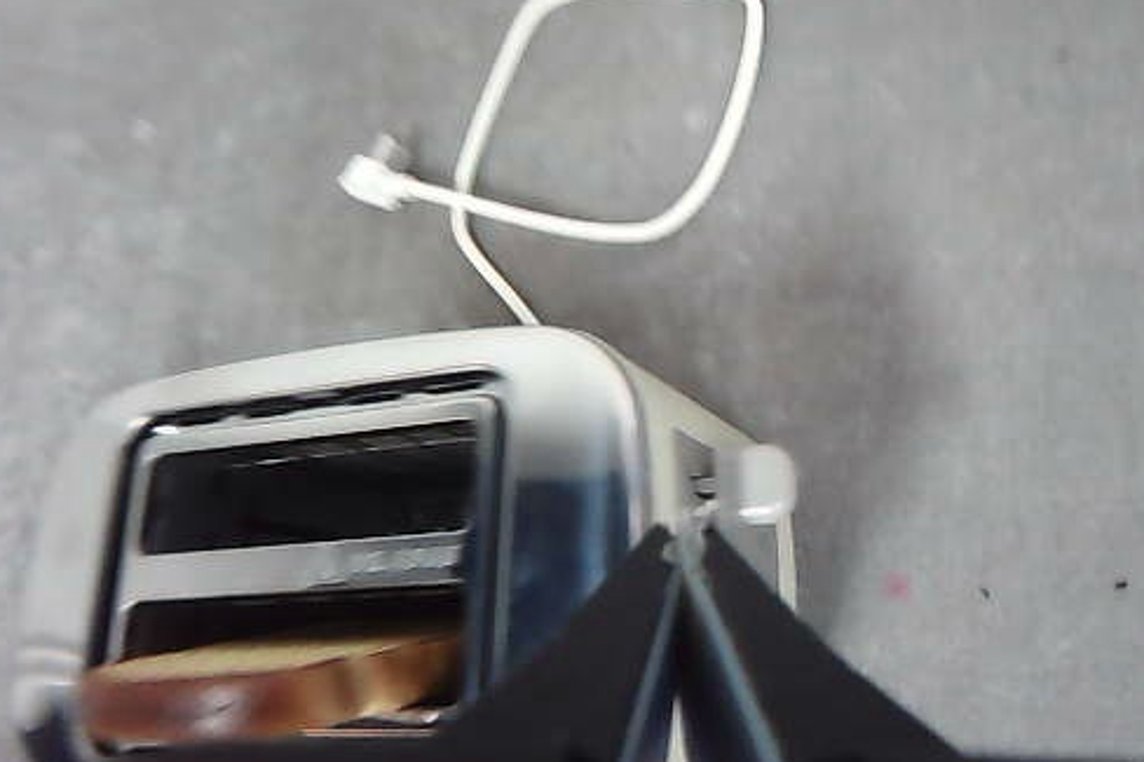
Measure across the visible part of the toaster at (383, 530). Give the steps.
Physical size ≈ 28.8 cm
Edge pixels: (29, 586), (791, 466)
Size in the image = √((791 - 29)² + (586 - 466)²) = 771 px
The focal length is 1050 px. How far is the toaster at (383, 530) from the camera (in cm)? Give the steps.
Depth = focal length × physical size / size in the image = 1050 × 28.8 / 771 = 39.2 cm
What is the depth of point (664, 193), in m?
0.564
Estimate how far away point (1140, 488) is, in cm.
43.8
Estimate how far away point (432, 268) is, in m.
0.606
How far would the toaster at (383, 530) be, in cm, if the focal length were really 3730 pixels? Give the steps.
Depth = focal length × physical size / size in the image = 3730 × 28.8 / 771 = 139.3 cm
